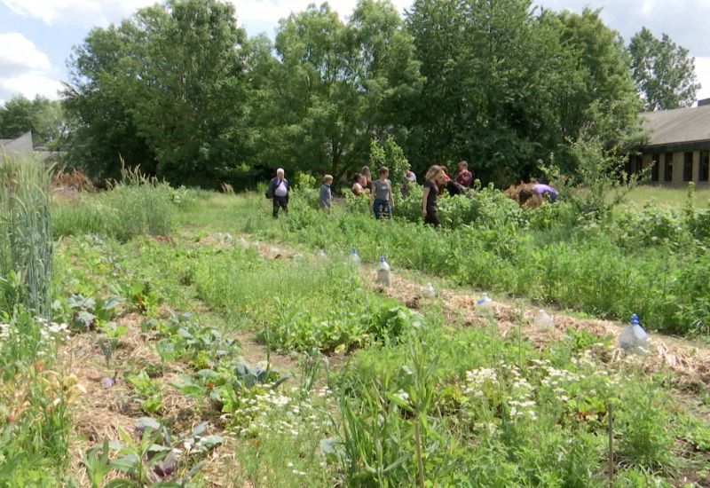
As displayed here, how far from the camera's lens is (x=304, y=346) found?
4570 millimetres

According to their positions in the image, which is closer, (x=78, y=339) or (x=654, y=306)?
(x=78, y=339)

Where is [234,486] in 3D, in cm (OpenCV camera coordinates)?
(-54, 109, 258)

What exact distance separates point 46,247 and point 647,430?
4.08 meters

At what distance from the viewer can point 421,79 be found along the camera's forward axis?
93.1 ft

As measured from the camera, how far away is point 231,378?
3496mm

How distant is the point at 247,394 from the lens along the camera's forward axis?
3.30 m

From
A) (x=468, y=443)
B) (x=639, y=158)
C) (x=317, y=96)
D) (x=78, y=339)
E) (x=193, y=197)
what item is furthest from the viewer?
(x=639, y=158)

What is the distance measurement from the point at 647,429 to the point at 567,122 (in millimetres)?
31094

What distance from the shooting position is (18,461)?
202 centimetres

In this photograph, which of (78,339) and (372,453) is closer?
(372,453)

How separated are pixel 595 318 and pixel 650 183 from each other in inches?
1152

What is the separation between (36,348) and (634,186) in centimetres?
1023

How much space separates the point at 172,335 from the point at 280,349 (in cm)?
83

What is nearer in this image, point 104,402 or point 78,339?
point 104,402

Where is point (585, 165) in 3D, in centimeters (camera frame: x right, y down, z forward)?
(418, -143, 1041)

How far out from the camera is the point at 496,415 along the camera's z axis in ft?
11.1

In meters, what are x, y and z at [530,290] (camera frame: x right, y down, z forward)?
(2.06, 0.55, 6.74)

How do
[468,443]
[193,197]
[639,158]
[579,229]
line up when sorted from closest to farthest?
[468,443], [579,229], [193,197], [639,158]

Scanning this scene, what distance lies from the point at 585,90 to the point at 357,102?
12.2 metres

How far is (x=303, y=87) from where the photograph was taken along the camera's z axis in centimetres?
2816

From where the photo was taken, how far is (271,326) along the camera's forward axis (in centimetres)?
499

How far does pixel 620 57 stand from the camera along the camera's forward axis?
35.0 m
